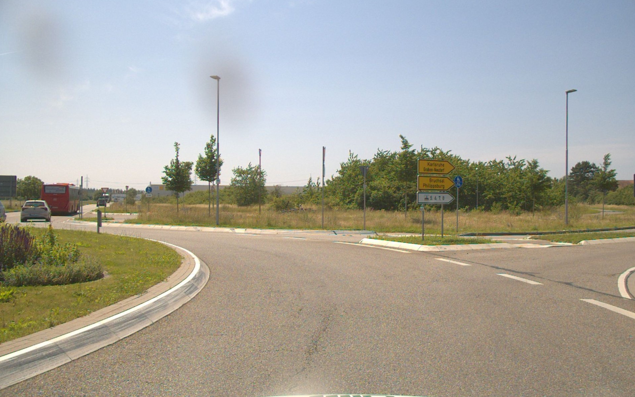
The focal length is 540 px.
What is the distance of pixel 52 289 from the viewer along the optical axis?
7.38 m

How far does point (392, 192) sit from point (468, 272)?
55.2m

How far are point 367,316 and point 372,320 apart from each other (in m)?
0.36

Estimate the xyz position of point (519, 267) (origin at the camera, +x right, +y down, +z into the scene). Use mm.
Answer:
(4903, 1585, 13005)

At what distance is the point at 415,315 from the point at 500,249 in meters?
11.4

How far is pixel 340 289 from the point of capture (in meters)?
9.11

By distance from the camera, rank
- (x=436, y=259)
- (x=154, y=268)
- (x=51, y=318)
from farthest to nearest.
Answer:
1. (x=436, y=259)
2. (x=154, y=268)
3. (x=51, y=318)

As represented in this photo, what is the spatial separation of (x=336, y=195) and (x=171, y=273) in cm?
6598

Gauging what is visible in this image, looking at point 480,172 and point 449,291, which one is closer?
point 449,291

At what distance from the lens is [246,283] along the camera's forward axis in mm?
9679

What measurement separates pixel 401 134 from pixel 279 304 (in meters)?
27.8

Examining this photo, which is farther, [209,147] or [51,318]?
[209,147]

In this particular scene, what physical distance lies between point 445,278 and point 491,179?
5861 cm

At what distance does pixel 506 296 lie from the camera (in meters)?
8.80

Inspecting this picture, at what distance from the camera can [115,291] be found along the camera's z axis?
749 centimetres

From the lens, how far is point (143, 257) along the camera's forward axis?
37.6ft

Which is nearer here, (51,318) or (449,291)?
(51,318)

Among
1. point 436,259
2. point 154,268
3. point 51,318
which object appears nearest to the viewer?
point 51,318

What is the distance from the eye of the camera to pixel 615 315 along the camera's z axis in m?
7.41

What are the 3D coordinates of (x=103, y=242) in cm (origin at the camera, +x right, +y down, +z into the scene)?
(-555, 109, 1405)

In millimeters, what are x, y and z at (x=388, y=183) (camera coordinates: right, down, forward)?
(9007, -1808, 68425)

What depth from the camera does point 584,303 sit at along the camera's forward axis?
839 cm

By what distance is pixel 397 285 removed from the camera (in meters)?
9.77
